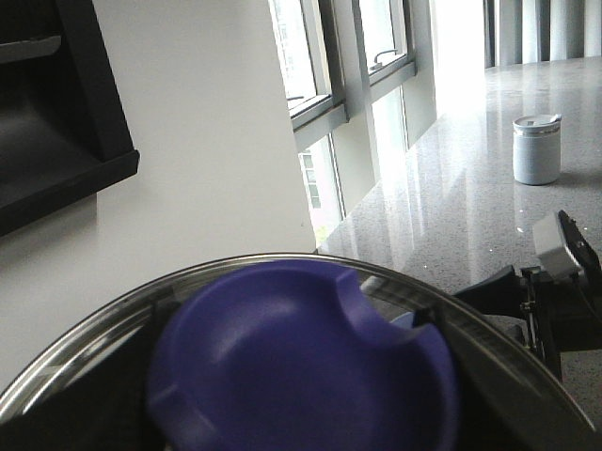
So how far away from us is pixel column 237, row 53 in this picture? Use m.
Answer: 0.645 meters
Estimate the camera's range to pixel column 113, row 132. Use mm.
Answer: 405 millimeters
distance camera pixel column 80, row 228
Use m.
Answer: 0.458 meters
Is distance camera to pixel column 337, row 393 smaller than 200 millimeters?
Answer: yep
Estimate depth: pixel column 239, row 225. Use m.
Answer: 0.688 meters
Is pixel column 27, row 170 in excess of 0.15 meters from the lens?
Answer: yep
